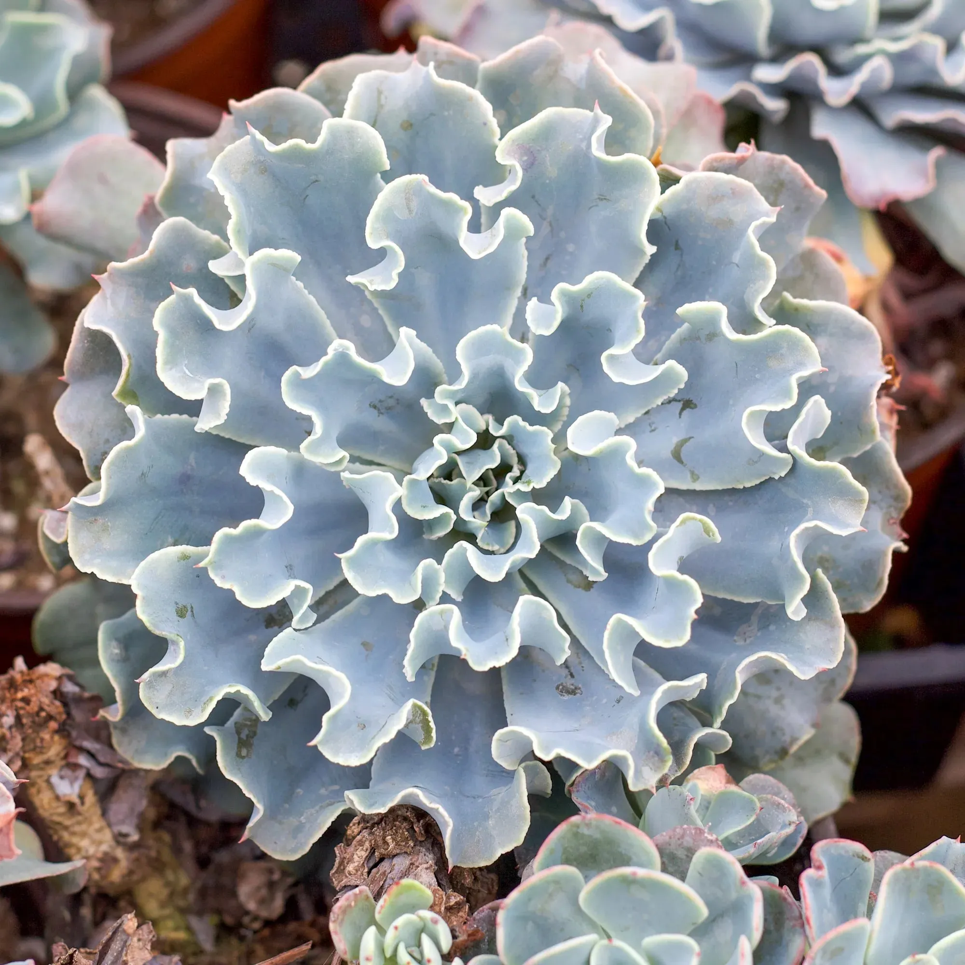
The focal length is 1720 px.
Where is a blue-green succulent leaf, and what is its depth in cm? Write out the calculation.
Pixel: (311, 214)
Edges: (255, 131), (381, 357)
Size in the image = sqrt((381 - 255)**2 + (357 - 131)**2) = 259 px
True size ~ 7.5 cm
Depth = focal length * true size / size in the image = 1720 * 7.5 / 259 = 49.8 cm
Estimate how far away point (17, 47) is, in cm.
64.0
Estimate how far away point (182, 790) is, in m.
0.57
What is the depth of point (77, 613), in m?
0.57
